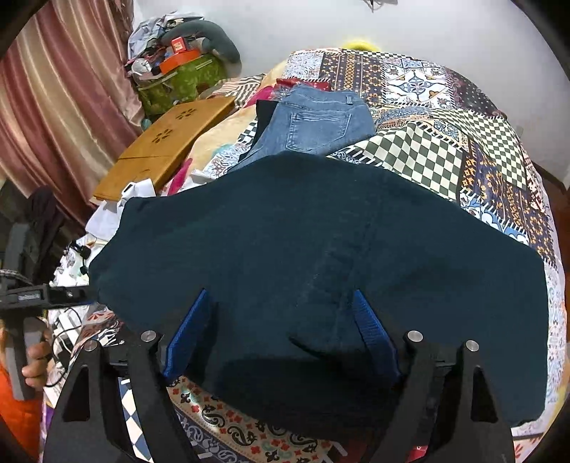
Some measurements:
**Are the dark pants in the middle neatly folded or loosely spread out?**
Loosely spread out

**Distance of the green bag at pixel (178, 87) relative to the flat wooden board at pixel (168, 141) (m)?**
Straight line: 0.936 metres.

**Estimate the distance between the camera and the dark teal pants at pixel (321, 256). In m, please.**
Approximately 0.136 metres.

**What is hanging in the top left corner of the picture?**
A curtain

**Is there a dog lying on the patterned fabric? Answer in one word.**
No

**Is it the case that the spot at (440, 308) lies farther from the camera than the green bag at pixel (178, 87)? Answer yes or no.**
No

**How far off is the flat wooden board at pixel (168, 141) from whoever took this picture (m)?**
It's roughly 0.549 metres from the lens.

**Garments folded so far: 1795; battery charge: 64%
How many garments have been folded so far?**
So far, 1795 garments have been folded.

